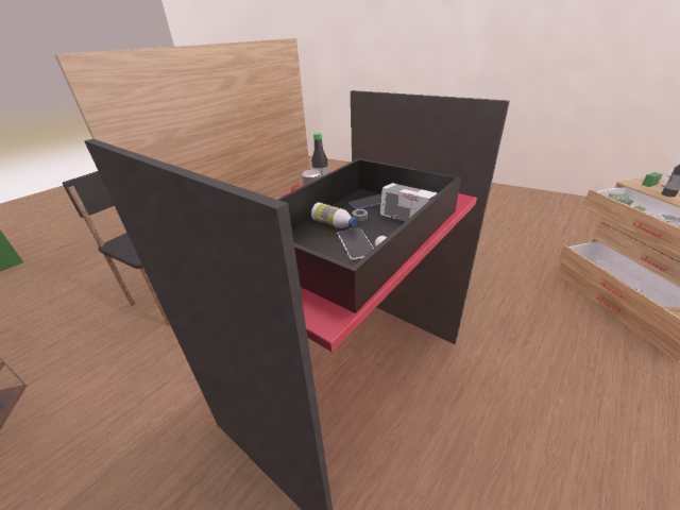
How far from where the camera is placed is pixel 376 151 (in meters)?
1.514

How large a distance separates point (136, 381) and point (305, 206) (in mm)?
1352

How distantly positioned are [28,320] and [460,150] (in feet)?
8.852

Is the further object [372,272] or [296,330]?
[372,272]

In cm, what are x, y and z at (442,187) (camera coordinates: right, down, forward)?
(34.3, -22.6, 110.7)

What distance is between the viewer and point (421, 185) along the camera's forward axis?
1151mm

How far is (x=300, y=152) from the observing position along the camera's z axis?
1609mm

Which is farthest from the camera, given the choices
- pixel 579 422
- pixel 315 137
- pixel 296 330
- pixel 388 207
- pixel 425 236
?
pixel 579 422

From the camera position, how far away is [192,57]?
3.573 feet

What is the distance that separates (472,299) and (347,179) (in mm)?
1279

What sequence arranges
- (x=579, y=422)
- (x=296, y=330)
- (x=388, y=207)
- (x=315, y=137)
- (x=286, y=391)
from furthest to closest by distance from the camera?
(x=579, y=422) > (x=315, y=137) > (x=388, y=207) > (x=286, y=391) > (x=296, y=330)

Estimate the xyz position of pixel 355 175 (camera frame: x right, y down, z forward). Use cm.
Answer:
(5.9, -30.4, 127.0)

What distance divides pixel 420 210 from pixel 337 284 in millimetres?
324

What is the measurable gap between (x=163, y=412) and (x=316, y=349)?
0.770m

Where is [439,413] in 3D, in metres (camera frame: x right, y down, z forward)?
(0.440, 0.704, 1.465)

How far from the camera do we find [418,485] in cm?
124.1

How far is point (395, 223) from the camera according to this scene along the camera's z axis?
1073mm

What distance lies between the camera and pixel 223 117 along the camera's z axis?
124.0 cm

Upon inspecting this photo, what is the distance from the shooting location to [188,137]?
3.808ft

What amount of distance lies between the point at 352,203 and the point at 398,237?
42.4cm

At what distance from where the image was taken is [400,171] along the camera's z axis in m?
1.176

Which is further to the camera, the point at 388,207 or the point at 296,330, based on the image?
the point at 388,207

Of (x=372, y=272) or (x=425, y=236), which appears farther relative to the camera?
(x=425, y=236)
